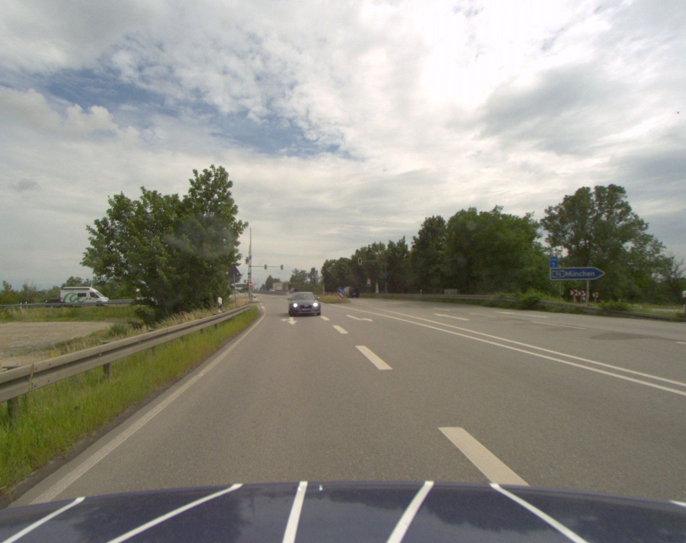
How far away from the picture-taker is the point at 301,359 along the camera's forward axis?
8.86 metres

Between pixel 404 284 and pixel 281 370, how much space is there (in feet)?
163

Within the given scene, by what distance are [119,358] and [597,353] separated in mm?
10000

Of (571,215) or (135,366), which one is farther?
(571,215)

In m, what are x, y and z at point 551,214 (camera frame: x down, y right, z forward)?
(-8.44, 30.97, 60.66)

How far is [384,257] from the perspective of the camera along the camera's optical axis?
63.9 m

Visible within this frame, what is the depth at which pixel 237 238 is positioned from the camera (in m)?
21.1

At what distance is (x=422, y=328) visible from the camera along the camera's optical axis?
1510cm

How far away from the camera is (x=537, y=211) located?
3180 cm

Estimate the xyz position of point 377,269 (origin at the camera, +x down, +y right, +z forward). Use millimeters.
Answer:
(-259, 5448, 64283)

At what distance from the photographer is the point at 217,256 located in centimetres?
1931

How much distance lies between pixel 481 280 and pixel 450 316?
17.2 metres

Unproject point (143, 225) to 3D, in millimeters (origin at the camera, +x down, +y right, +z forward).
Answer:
(-2359, -10453, 18546)

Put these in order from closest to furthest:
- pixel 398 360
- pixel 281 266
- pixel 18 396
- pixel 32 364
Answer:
pixel 18 396, pixel 398 360, pixel 32 364, pixel 281 266

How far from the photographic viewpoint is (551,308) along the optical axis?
21.4 metres

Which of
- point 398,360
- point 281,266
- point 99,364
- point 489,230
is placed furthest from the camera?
point 281,266

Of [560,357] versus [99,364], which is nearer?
[99,364]

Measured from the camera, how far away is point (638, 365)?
789 centimetres

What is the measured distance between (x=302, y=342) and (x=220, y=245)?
36.6ft

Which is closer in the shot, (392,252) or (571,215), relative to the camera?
(392,252)

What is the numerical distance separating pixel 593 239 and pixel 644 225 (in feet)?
18.5

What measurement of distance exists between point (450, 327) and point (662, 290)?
251 ft

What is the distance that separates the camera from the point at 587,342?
1077 cm
